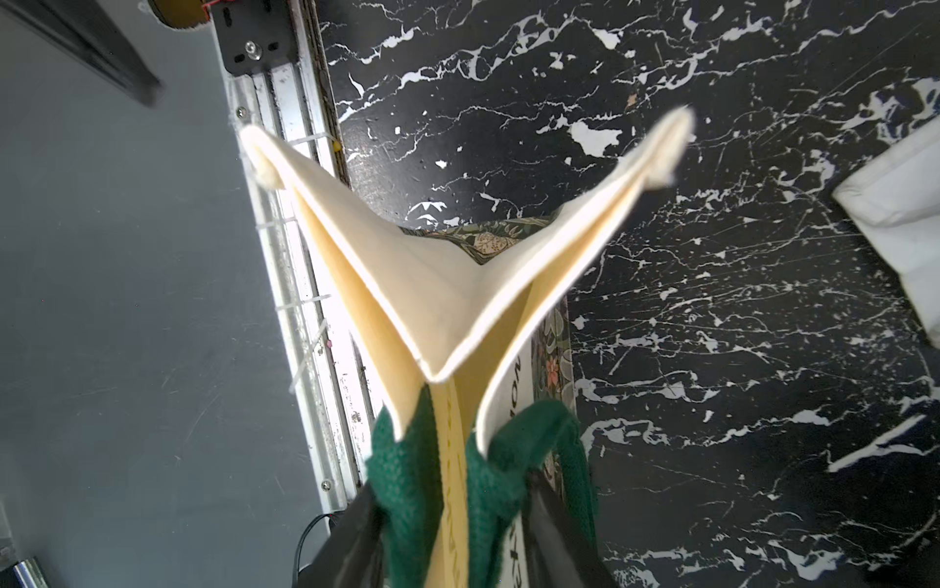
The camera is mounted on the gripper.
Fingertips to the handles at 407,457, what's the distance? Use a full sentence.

The handles at 407,457 lies roughly 3.1 cm from the fingertips.

